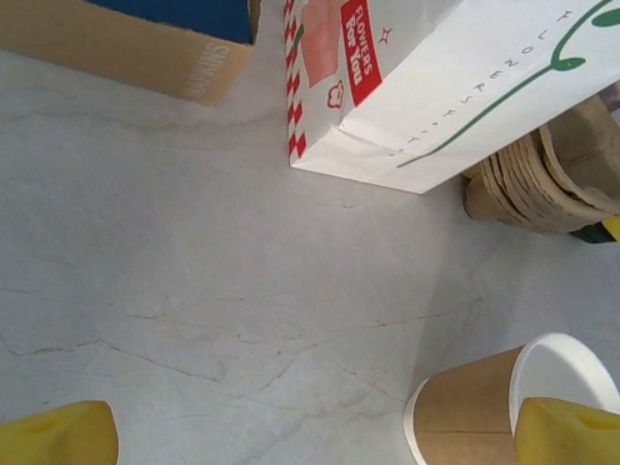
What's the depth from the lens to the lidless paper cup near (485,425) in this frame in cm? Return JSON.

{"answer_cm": 23.1}

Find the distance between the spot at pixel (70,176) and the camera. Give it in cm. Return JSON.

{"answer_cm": 24.3}

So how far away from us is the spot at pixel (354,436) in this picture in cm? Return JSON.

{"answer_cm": 27.3}

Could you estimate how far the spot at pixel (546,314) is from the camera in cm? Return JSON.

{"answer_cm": 39.8}

